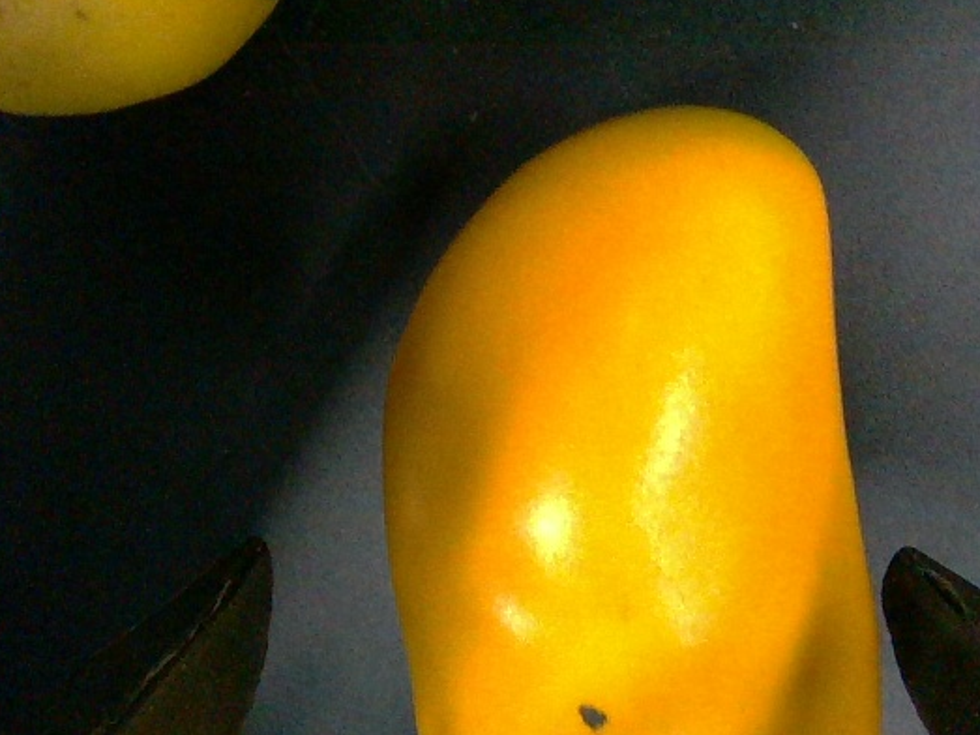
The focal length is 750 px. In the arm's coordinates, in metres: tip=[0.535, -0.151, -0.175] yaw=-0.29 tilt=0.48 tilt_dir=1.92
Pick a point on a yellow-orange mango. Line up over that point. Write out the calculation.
Yellow-orange mango: at (636, 490)
Where the gripper would land: (574, 570)
Offset right in the image ≈ 0.011 m
Offset up in the image ≈ 0.017 m
Image right, in the arm's axes = (cos(yaw), sin(yaw)) = (cos(-0.29), sin(-0.29)) = (0.958, -0.286)
Image up, in the arm's axes = (-sin(yaw), cos(yaw)) = (0.286, 0.958)
Move = offset right × image right + offset up × image up = 0.011 × (0.958, -0.286) + 0.017 × (0.286, 0.958) = (0.015, 0.013) m
Target = tip + move = (0.535, -0.151) + (0.015, 0.013) = (0.550, -0.138) m
Distance to move = √(0.015² + 0.013²) = 0.01985 m
Lined up already (within 0.02 m)? 0.01985 < 0.02, so yes
